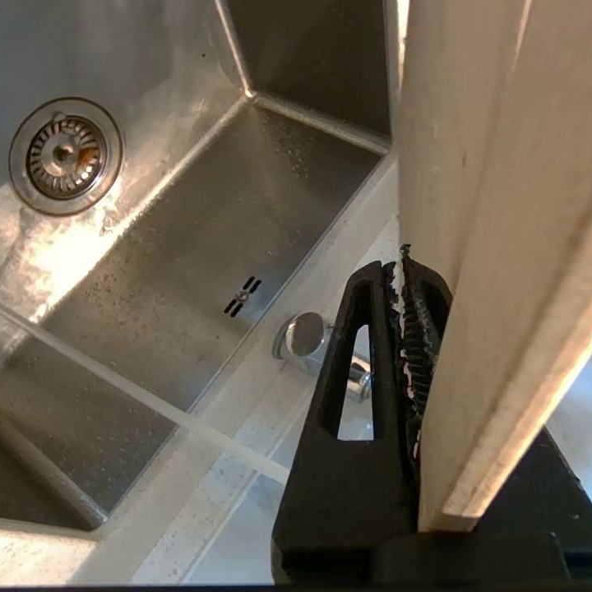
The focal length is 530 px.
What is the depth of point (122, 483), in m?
0.48
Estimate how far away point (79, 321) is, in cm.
55.4
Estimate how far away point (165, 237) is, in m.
0.59
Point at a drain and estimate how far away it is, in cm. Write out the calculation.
Location: (67, 146)
Opposite edges: (65, 98), (65, 214)
Span in pixels = 214 - 98 = 116 px
True span ≈ 11.2 cm
Depth = focal length × true span / span in pixels = 530 × 11.2 / 116 = 51.2 cm
